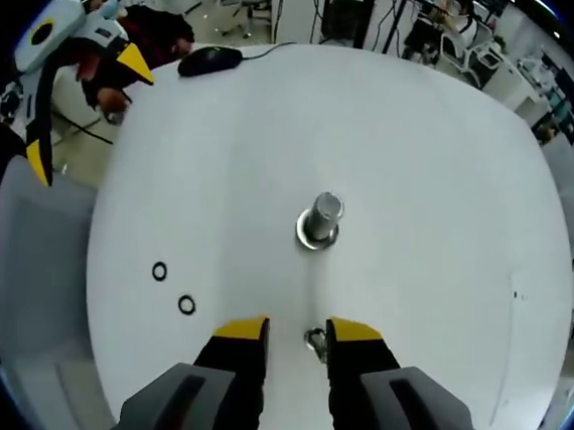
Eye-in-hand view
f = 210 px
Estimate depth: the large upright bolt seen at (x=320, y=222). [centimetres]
13.3 centimetres

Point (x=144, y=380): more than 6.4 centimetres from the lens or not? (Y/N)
Y

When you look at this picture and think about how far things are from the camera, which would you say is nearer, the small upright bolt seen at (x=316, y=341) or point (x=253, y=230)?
The small upright bolt seen at (x=316, y=341)

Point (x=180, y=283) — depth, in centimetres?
17.0 centimetres

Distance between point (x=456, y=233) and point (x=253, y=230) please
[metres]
0.227 metres

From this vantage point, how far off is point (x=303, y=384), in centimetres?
14.2 centimetres

